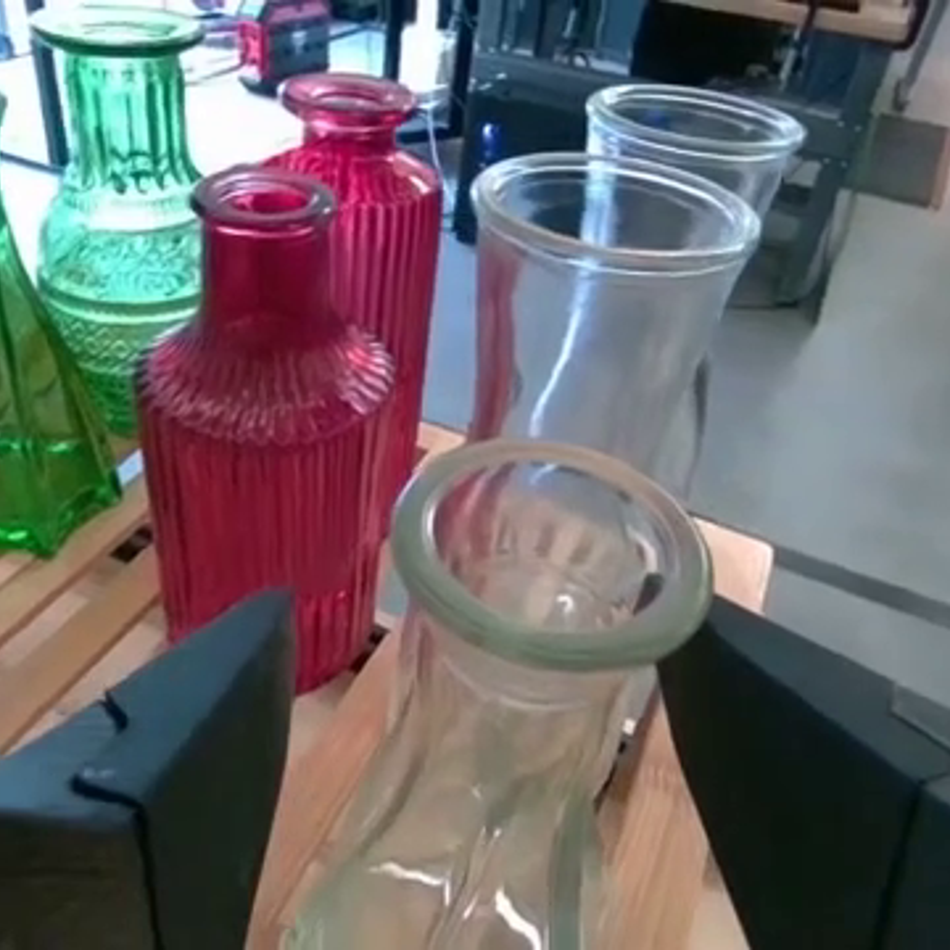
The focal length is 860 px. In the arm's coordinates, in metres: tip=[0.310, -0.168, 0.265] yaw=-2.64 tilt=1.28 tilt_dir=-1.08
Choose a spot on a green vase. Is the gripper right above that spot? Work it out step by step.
Green vase: pixel (1, 426)
Spot straight below the gripper: (479, 622)
Gap right in the picture ≈ -0.123 m
Gap up in the picture ≈ 0.127 m
Picture right, in the arm's axes = (cos(yaw), sin(yaw)) = (cos(-2.64), sin(-2.64)) = (-0.877, -0.481)
Picture up, in the arm's axes = (-sin(yaw), cos(yaw)) = (0.481, -0.877)
Move = gap right × picture right + gap up × picture up = -0.123 × (-0.877, -0.481) + 0.127 × (0.481, -0.877) = (0.169, -0.052) m
New position = tip + move = (0.310, -0.168) + (0.169, -0.052) = (0.479, -0.220) m
Distance to move = √(0.169² + (-0.052)²) = 0.177 m
Lined up (within 0.02 m)? 0.177 ≥ 0.02, so no
